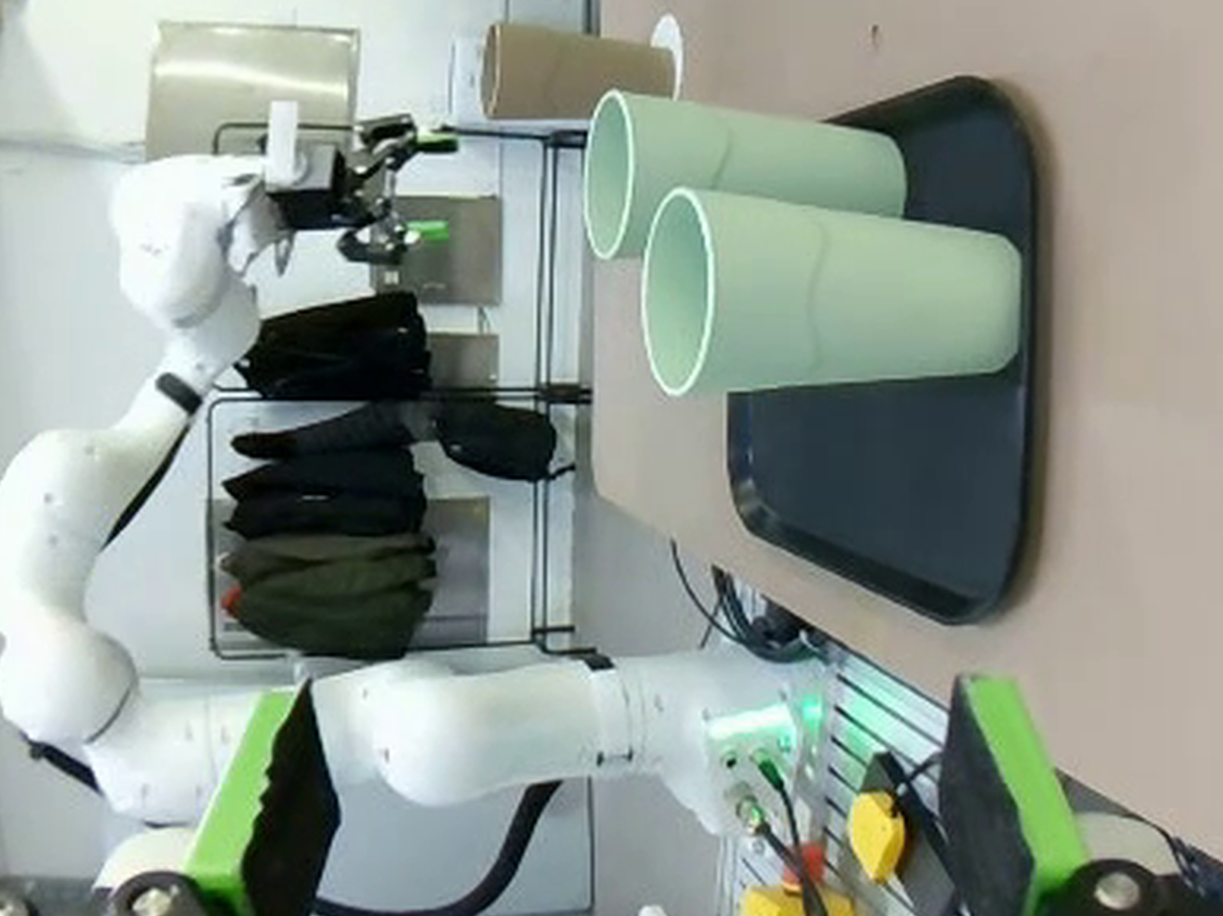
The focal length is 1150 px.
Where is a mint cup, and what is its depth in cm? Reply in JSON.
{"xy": [766, 292], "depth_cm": 44.4}
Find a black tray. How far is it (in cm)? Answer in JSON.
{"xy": [892, 481], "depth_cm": 61.4}
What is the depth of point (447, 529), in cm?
443.4
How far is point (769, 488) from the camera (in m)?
0.771
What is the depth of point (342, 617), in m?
4.026
